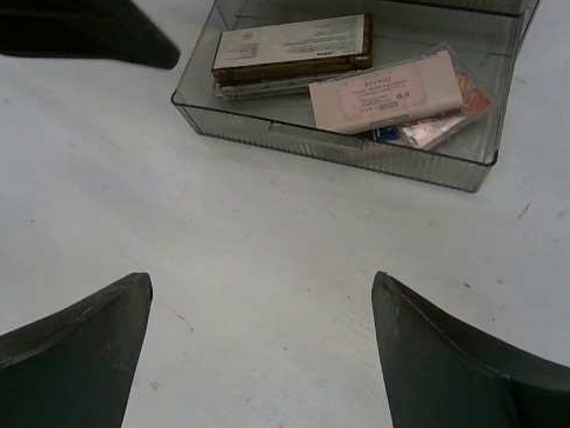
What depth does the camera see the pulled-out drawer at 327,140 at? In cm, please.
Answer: 33.7
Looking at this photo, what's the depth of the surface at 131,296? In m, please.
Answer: 0.130
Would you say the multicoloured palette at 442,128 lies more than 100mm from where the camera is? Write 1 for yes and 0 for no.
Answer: 1
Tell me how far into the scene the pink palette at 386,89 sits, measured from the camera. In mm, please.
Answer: 341
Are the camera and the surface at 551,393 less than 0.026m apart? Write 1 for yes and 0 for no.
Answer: 0
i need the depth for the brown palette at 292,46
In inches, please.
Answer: 14.6
